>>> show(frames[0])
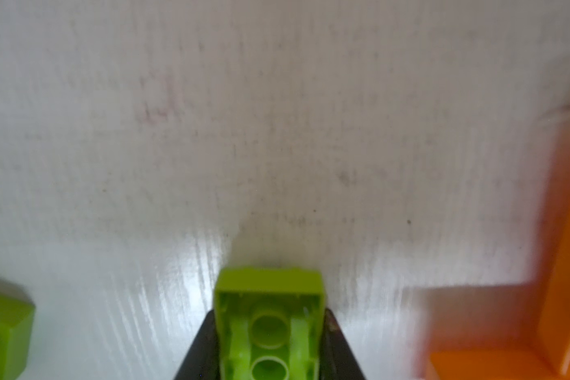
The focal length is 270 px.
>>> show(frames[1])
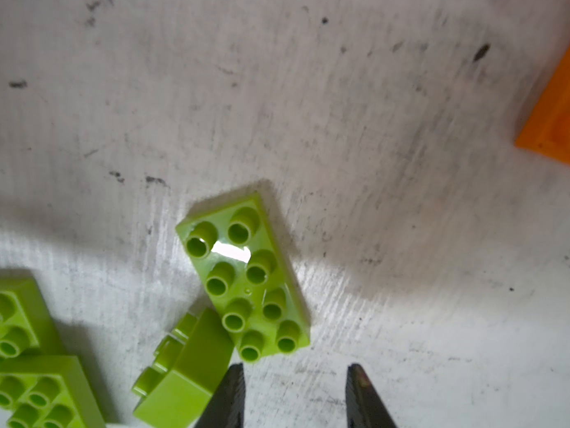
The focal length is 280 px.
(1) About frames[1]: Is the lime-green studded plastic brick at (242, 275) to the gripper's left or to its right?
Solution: Left.
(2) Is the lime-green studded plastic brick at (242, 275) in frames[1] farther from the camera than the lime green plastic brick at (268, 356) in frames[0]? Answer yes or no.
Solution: Yes.
